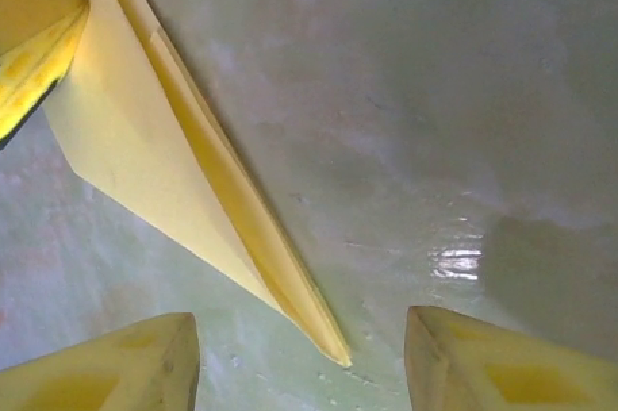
Test item: indicate whether the paper @ x=135, y=129 is located left or right of the gripper. Answer in JSON. Answer: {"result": "left"}
Distance the end effector must still advance to draw level with the paper @ x=135, y=129 (millimeters)? Answer in JSON. Answer: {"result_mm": 81}
